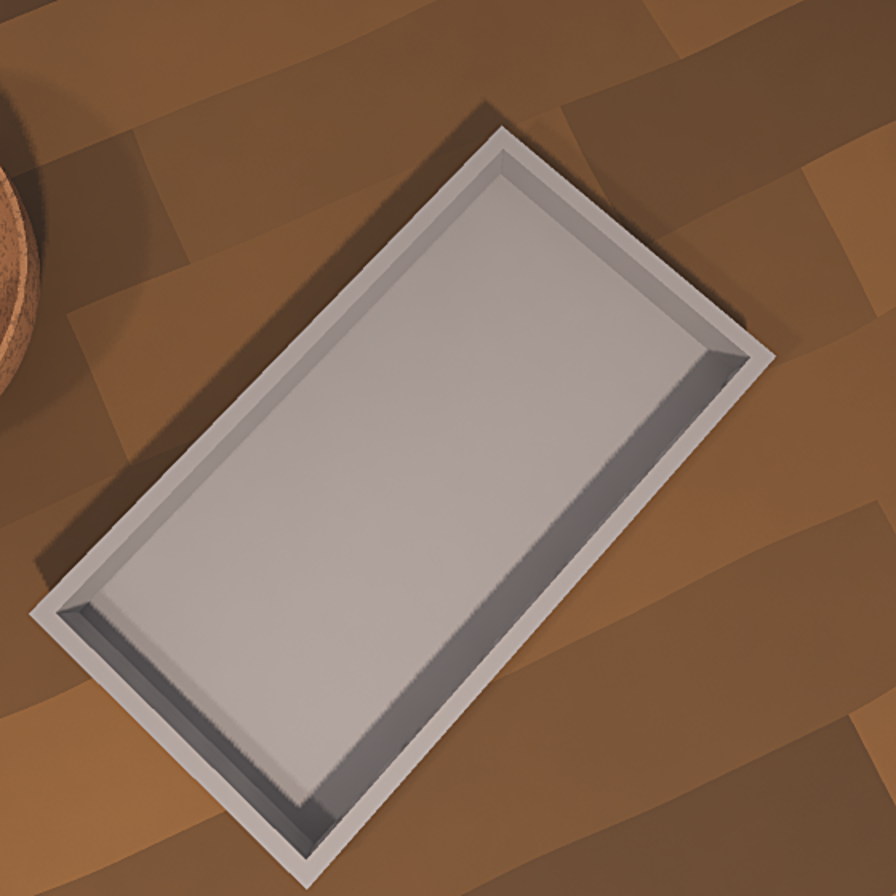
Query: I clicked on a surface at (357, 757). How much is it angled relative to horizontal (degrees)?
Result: 0
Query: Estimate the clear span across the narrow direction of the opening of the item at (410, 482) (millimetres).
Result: 107
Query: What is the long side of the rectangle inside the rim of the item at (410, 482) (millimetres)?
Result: 206
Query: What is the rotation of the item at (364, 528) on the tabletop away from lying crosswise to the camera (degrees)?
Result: 48
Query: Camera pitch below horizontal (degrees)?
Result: 81
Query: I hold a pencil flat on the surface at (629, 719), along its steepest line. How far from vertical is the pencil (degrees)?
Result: 90
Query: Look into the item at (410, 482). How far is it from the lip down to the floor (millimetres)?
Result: 18
